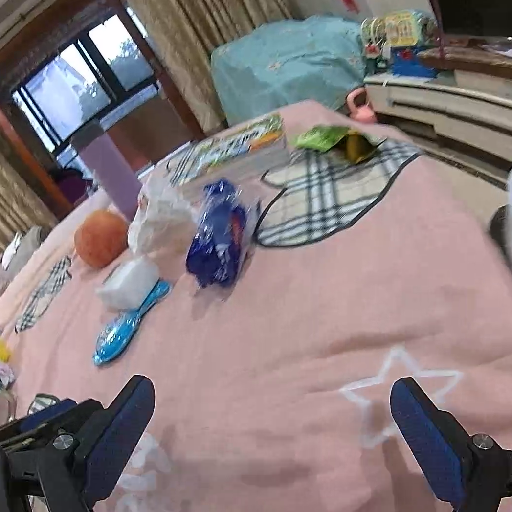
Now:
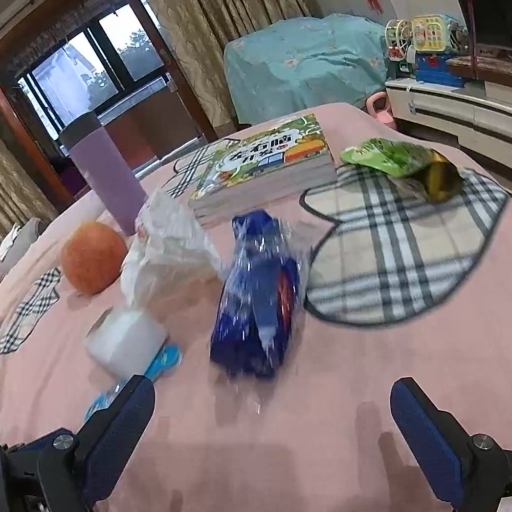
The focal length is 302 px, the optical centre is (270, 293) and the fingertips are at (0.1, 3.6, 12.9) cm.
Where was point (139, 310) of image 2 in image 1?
[141, 256]
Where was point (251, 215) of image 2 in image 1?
[217, 183]
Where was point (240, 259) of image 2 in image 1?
[207, 208]
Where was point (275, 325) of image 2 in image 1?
[229, 244]
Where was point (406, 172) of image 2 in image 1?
[332, 145]
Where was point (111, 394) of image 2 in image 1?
[118, 322]
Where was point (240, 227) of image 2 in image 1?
[209, 190]
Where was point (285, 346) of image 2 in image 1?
[238, 262]
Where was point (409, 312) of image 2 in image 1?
[324, 234]
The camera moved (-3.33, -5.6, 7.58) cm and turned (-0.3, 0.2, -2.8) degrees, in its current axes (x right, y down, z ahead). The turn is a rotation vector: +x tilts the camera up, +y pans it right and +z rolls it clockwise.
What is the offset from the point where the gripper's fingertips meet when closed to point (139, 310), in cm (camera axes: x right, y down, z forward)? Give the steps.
Match in image 1: (141, 256)
Lens distortion: too large to triangulate
Estimated depth ≈ 19.6 cm
Right of the camera ≈ -9.1 cm
Down from the camera ≈ 1.2 cm
Offset = (right, down, depth) − fingertips = (-9.1, 1.2, 19.6) − (0.1, 3.6, 12.9) = (-9.2, -2.4, 6.7) cm
If I closed now, would that point be between the fingertips? no
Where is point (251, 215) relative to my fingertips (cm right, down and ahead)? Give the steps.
Match in image 1: (217, 183)
Lens distortion: too large to triangulate
Estimated depth ≈ 17.9 cm
Right of the camera = (x − centre x) × depth ÷ focal length = (251 − 270) × 17.9 ÷ 302 = -1.1 cm
Down from the camera = (y − centre y) × depth ÷ focal length = (215 − 293) × 17.9 ÷ 302 = -4.6 cm
Offset = (right, down, depth) − fingertips = (-1.1, -4.6, 17.9) − (0.1, 3.6, 12.9) = (-1.2, -8.2, 5.0) cm
If I closed now, would that point be between the fingertips? no
